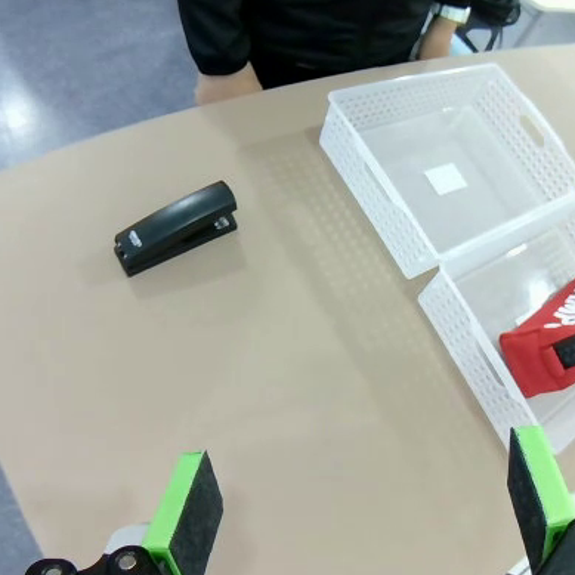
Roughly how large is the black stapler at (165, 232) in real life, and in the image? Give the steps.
Real span ≈ 11.6 cm
Edge pixels: (117, 254), (235, 201)
Span in pixels = sqrt((235 - 117)^2 + (254 - 201)^2) = 129 px
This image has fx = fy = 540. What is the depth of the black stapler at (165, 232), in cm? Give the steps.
Depth = focal length * real span / span in pixels = 540 * 11.6 / 129 = 48.6 cm
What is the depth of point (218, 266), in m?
0.51
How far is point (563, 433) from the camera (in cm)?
47.6
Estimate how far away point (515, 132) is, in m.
0.67
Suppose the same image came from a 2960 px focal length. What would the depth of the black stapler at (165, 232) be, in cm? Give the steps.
Depth = focal length * real span / span in pixels = 2960 * 11.6 / 129 = 266.2 cm
